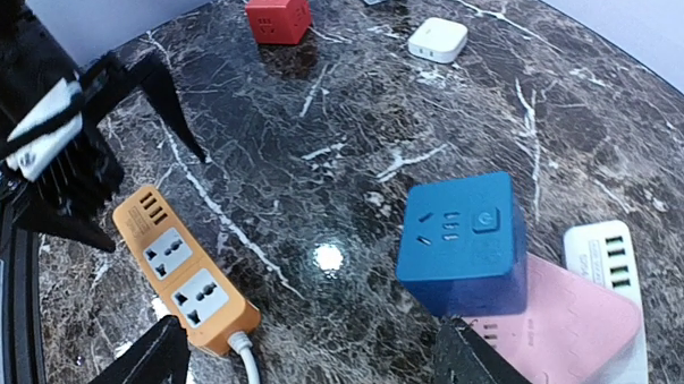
Wrist image vertical direction from the tool axis for the red cube ... up
gripper lateral delta to the red cube ... left 4.1 centimeters
the white adapter near column 439, row 40 along-axis distance ahead of gripper ... 35.4 centimeters
Vertical fingertip aim correction toward the white adapter near column 439, row 40 (wrist cam) ... up
finger-to-white power strip near column 598, row 249 gap ... 21.7 centimeters
